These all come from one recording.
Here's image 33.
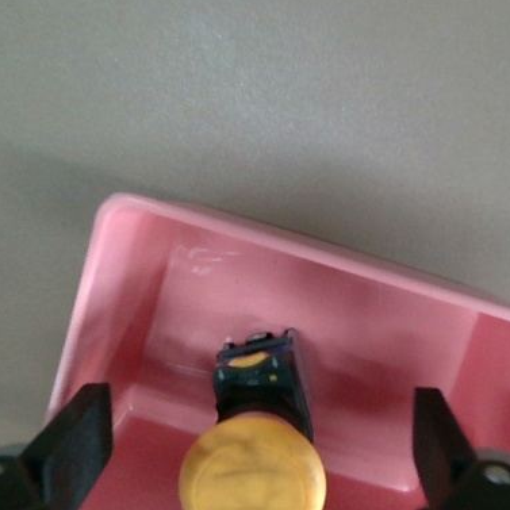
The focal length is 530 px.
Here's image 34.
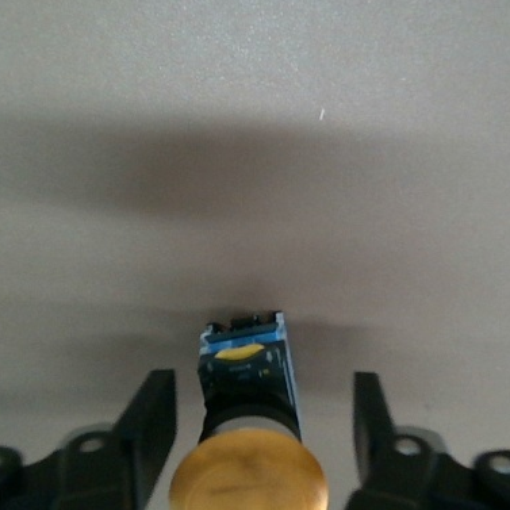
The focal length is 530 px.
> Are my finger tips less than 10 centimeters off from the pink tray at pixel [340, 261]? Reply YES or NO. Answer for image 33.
YES
